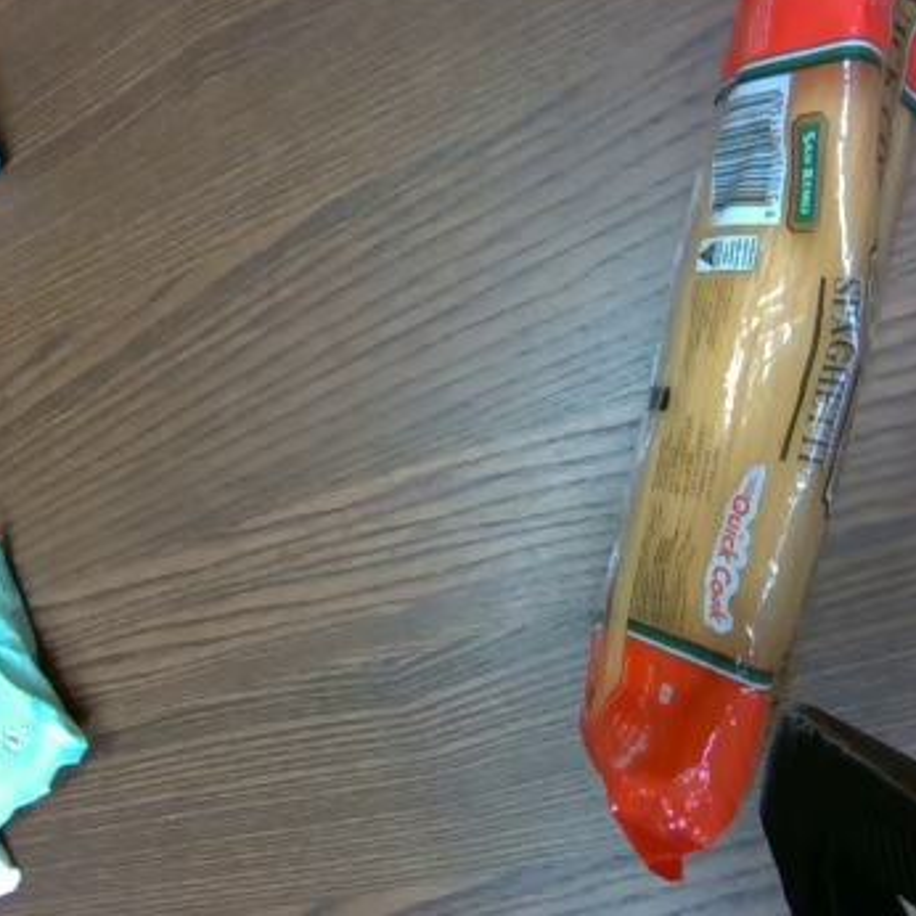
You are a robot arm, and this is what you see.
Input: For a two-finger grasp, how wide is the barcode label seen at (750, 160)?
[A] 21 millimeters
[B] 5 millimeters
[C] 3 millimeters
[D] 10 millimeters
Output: A
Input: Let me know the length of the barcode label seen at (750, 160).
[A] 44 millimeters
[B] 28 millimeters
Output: A
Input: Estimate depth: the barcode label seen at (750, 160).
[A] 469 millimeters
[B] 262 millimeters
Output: B
